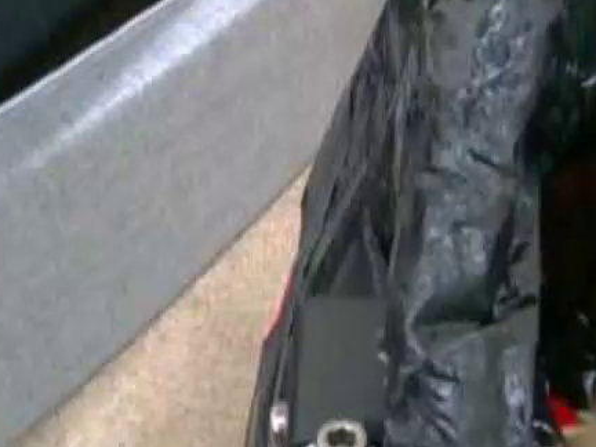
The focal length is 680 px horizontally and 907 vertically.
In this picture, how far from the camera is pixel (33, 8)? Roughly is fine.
17 inches
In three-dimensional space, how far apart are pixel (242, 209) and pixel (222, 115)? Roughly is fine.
3 inches
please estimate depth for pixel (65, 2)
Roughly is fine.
17 inches
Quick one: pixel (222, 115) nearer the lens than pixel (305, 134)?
yep
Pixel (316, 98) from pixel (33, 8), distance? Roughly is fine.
11 inches
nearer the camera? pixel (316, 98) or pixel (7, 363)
pixel (7, 363)
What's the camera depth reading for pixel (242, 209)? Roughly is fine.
24 inches
